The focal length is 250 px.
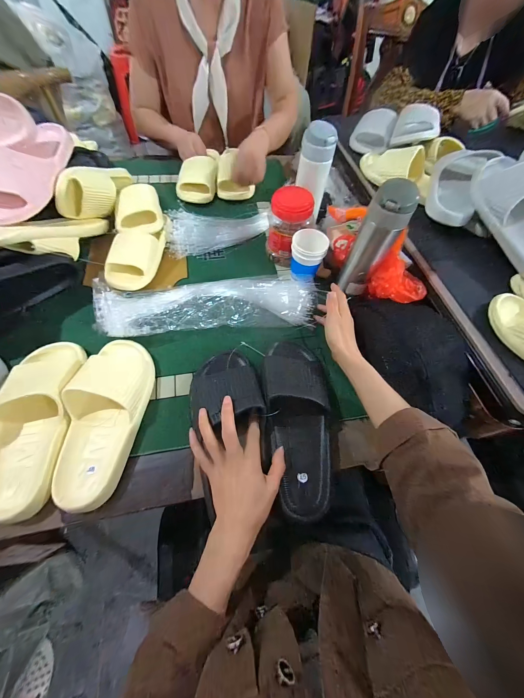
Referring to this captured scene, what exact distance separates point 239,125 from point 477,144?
0.72 metres

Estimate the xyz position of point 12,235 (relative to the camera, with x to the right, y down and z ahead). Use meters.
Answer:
(-0.415, -0.188, 0.423)

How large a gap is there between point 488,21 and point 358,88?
537 mm

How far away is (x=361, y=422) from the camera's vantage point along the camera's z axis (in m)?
0.42

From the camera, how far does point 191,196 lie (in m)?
0.71

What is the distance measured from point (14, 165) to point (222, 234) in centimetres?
40.5

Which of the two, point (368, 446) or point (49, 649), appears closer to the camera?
point (368, 446)

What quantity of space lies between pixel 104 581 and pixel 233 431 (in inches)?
37.28

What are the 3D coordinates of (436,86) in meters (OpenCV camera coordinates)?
(0.649, -0.980, 0.946)

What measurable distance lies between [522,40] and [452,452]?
57.37 inches

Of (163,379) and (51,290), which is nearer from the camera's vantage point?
(163,379)

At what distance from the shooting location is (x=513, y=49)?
87.9cm

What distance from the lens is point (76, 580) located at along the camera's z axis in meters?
0.79

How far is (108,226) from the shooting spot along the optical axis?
607 millimetres

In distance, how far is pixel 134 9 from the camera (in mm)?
668

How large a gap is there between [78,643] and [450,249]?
1470 mm

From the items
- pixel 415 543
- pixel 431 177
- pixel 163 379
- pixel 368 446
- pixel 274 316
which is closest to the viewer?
pixel 415 543

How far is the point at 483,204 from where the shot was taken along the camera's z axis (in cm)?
48.2

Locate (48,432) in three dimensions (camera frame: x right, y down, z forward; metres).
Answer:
(-0.304, 0.119, 0.362)

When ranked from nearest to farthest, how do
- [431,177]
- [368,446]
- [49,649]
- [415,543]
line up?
[415,543], [368,446], [431,177], [49,649]

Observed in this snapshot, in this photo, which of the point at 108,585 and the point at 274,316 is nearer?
the point at 274,316

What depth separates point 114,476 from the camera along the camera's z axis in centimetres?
35.1

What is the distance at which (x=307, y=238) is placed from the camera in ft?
1.70
